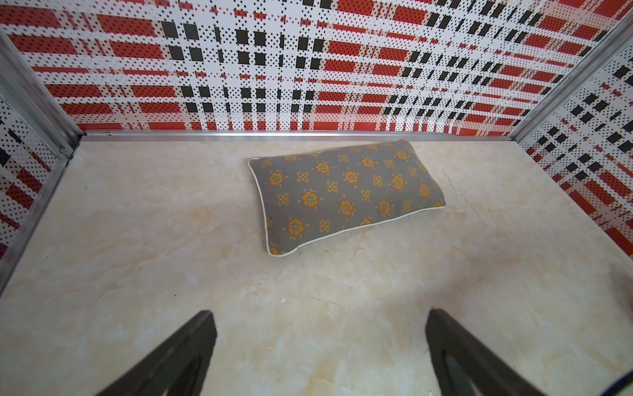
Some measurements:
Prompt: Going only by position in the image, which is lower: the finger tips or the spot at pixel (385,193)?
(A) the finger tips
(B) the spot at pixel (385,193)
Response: A

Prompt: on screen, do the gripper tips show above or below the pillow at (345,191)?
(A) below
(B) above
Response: A

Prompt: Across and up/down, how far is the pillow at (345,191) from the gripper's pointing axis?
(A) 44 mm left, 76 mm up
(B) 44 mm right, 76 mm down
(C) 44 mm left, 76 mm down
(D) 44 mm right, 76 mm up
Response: B

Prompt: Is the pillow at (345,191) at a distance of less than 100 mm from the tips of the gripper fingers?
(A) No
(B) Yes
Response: A

